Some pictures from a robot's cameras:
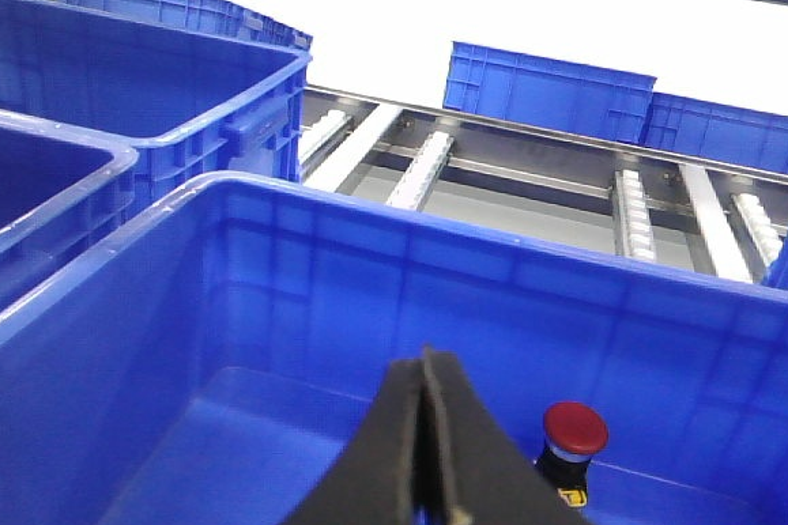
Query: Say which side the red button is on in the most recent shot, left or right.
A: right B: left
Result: A: right
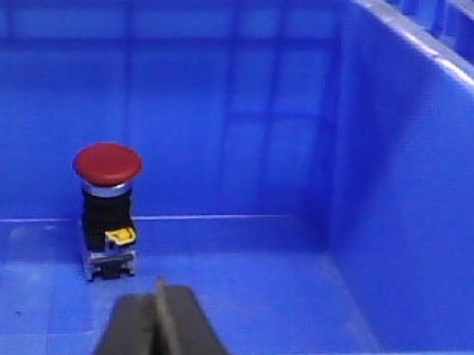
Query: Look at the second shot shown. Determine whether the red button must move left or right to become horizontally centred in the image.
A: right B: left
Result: A: right
